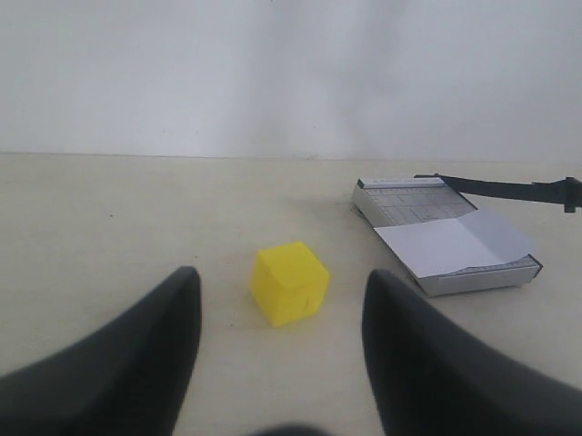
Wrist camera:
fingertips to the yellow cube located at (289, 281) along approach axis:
12in
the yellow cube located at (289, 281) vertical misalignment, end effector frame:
7in down
